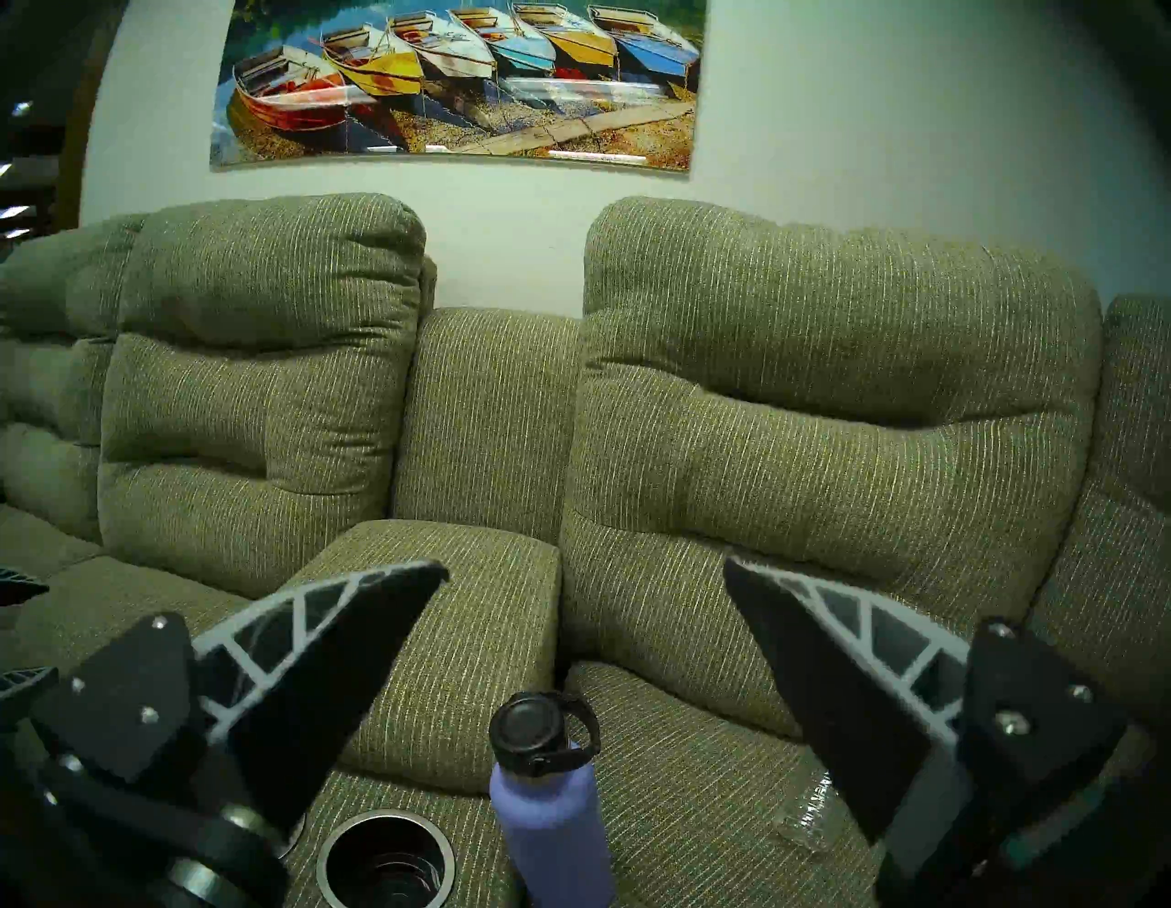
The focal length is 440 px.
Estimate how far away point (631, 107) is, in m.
0.846
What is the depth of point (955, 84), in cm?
73.6
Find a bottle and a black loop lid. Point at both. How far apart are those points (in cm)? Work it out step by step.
Bottle: at (542, 789), depth ≈ 25.2 cm
Black loop lid: at (526, 732), depth ≈ 25.4 cm
Gap in the image plane ≈ 4.1 cm
Depth gap = 25.4 - 25.2 = 0.2 cm
Distance = √(gap in the image plane² + depth gap²) = √(4.1² + 0.2²) = 4.1 cm
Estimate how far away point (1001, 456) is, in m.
0.418
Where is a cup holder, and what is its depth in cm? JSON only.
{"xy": [388, 859], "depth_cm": 30.9}
